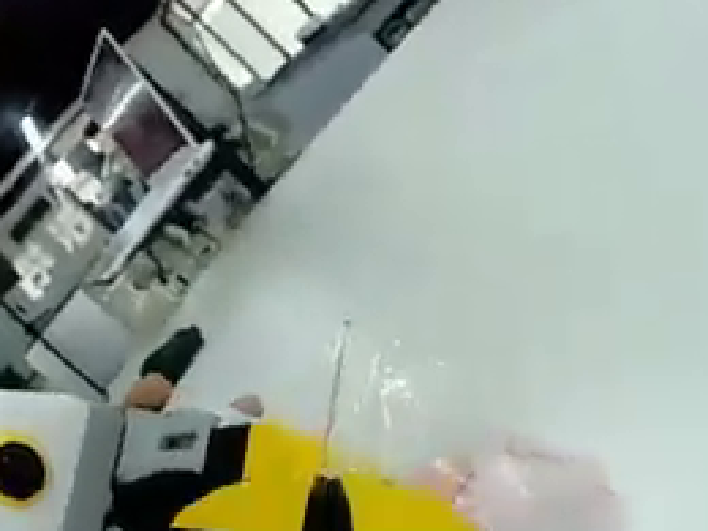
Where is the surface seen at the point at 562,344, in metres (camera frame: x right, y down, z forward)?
(0.088, 0.035, 0.232)

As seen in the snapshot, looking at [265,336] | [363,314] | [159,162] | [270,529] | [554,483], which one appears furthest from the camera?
[159,162]

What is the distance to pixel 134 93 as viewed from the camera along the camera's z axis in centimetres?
84.8

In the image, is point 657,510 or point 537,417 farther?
point 537,417

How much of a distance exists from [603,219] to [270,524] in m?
0.230

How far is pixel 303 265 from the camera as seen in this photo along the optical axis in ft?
1.815

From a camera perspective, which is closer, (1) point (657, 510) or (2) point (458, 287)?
(1) point (657, 510)

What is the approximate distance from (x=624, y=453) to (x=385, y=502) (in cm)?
11.3

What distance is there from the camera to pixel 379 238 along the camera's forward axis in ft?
1.528

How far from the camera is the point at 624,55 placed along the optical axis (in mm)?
354

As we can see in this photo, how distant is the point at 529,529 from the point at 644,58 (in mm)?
300

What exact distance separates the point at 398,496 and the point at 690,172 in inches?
8.44

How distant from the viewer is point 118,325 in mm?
3609

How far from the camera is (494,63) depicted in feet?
1.815

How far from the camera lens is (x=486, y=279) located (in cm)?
31.0

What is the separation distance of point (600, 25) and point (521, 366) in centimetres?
32.3

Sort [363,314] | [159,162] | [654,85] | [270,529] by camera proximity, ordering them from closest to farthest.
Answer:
[270,529], [654,85], [363,314], [159,162]

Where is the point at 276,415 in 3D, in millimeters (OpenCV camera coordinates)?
(-51, 101, 376)

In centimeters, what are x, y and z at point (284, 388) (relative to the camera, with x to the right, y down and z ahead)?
(-4.8, 8.7, 39.7)

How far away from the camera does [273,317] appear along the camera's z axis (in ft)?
1.703

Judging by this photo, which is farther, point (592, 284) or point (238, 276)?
point (238, 276)

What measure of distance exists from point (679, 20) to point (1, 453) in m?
0.448

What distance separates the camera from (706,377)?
16.4 centimetres
